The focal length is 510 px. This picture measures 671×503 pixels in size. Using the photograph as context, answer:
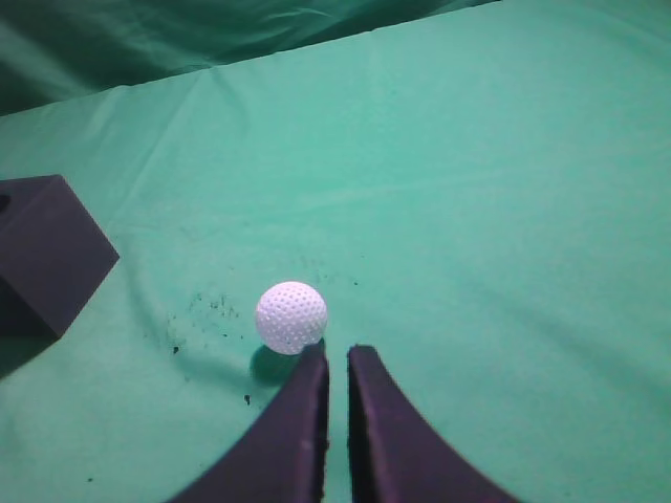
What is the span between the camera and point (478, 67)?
1.620 feet

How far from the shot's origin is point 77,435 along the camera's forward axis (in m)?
0.28

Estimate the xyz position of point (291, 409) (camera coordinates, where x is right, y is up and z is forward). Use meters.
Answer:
(-0.008, -0.029, 0.086)

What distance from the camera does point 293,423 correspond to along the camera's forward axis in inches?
3.21

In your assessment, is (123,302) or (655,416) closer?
(655,416)

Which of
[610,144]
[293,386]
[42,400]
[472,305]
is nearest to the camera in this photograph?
[293,386]

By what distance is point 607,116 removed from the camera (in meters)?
0.38

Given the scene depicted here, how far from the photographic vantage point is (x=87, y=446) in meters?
0.28

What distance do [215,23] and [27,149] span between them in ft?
0.94

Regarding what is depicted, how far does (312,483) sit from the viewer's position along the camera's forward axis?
0.07 m

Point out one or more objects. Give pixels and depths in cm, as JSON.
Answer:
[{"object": "white dimpled ball", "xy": [291, 318], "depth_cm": 26.5}]

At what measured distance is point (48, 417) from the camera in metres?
0.30

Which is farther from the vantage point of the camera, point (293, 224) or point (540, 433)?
point (293, 224)

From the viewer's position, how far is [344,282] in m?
0.32

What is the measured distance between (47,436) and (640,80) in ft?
1.57

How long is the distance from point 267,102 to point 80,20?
0.34 metres

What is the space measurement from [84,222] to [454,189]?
26.7 centimetres

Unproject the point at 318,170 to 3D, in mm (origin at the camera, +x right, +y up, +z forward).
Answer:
(-16, 52, 429)
